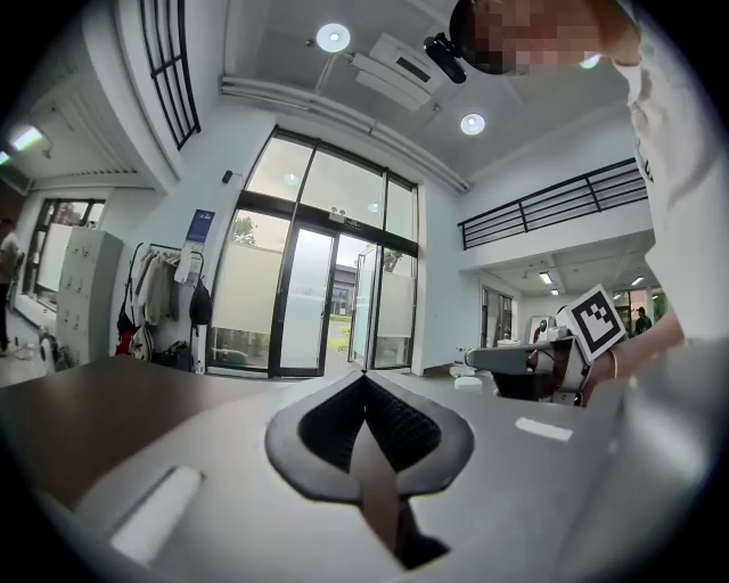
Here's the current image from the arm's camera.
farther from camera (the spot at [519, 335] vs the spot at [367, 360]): the spot at [519, 335]
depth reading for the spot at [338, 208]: 280 centimetres
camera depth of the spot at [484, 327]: 453 centimetres
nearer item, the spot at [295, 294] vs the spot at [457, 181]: the spot at [295, 294]
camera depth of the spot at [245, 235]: 218 centimetres
